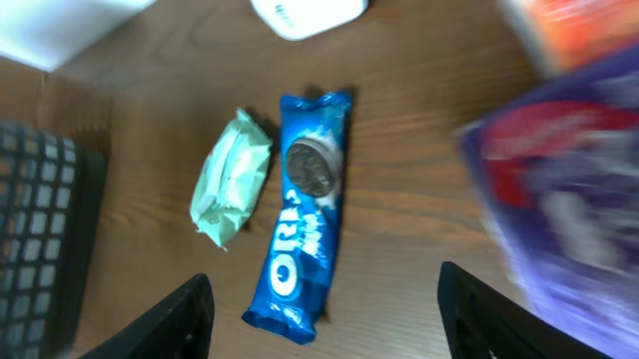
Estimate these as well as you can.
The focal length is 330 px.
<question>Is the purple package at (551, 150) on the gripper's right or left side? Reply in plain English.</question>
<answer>To grasp the purple package at (551, 150), the jaws have to slide right.</answer>
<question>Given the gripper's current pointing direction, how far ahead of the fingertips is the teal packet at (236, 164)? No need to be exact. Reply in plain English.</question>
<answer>The remaining forward travel before the fingers are even with the teal packet at (236, 164) is 19 cm.</answer>
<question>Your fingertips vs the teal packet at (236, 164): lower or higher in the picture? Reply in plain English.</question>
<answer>The fingertips are lower in the picture.</answer>
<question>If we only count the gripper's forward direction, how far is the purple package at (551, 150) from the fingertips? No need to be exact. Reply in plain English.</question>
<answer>The along-axis distance from the fingertips to the purple package at (551, 150) works out to 6 cm.</answer>
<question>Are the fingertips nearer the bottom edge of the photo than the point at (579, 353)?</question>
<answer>No.</answer>
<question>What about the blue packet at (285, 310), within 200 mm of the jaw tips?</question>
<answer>yes</answer>
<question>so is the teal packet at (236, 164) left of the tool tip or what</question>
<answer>yes</answer>
